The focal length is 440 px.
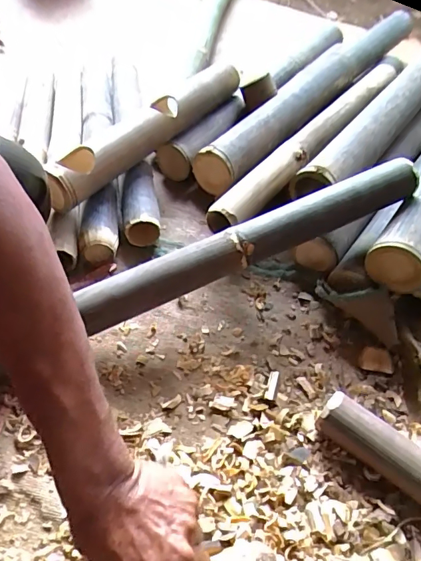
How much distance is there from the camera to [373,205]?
60.1 cm

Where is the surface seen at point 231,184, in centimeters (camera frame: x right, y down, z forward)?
(3.2, -14.5, 66.1)

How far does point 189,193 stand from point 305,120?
9.80 inches

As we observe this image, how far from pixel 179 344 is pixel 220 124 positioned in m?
0.445

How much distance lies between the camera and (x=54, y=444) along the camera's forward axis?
330 mm

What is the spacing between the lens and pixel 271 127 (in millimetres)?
718

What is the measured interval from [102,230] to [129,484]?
0.412 meters

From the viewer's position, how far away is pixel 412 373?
0.580 m

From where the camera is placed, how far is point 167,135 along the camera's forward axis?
0.763 metres

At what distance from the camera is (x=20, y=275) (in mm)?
305

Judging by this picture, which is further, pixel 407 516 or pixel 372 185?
pixel 372 185

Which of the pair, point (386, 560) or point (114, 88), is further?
point (114, 88)

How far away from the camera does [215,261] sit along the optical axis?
1.868ft

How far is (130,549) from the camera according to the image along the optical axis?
0.323m

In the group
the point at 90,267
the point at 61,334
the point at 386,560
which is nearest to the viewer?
the point at 61,334

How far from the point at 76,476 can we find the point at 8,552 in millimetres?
209

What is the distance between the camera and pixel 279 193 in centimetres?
69.5

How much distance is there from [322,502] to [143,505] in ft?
0.785

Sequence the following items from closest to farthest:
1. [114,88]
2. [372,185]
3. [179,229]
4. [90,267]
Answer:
[372,185], [90,267], [179,229], [114,88]

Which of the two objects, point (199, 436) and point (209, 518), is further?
point (199, 436)

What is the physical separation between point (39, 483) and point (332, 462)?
1.103ft

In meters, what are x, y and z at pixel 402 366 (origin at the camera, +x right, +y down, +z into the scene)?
(0.264, 0.118, 0.602)

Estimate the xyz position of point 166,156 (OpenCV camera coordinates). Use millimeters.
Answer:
(-81, -230, 816)
